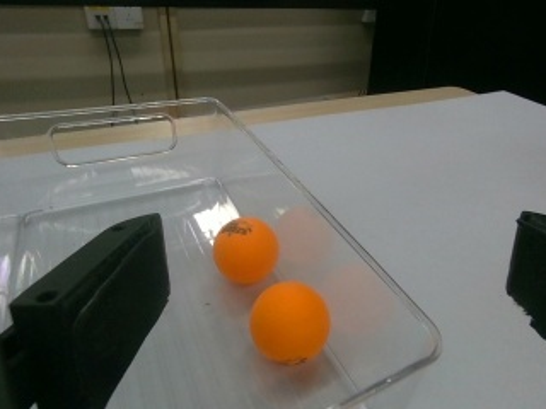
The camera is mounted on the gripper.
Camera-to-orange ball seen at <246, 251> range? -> 0.207 metres
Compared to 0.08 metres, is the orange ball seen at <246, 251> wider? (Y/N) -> N
